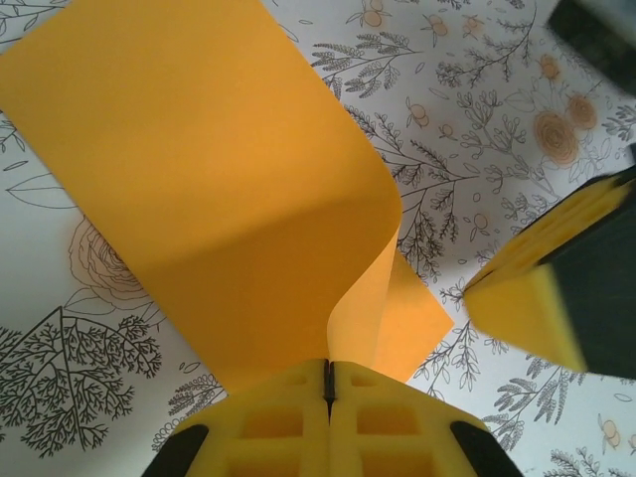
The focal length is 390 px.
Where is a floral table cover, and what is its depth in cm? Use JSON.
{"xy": [487, 119], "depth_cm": 23.3}
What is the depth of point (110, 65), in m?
0.154
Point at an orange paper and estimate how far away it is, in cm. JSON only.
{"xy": [186, 126], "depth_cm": 16.0}
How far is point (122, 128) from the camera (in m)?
0.151
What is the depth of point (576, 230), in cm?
11.5
